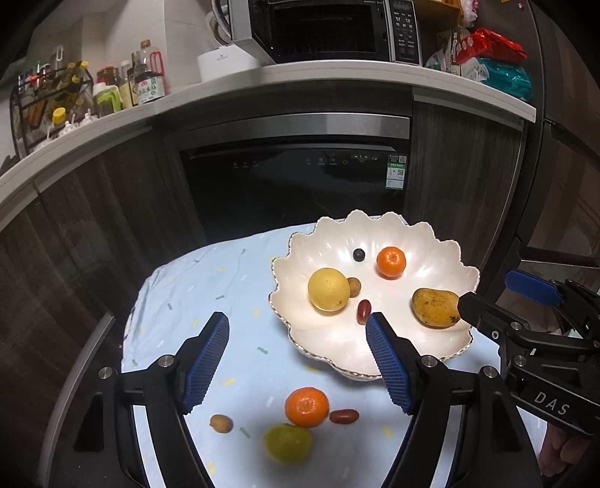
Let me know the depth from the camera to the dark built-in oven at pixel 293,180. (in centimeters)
About 54.4 cm.
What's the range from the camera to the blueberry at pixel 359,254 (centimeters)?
Close to 37.4 cm.
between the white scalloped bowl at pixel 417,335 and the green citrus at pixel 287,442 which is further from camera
My answer is the white scalloped bowl.
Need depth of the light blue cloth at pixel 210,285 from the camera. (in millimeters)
Close to 371 mm.
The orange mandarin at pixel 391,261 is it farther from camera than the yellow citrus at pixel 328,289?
yes
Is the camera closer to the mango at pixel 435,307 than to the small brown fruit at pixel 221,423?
no
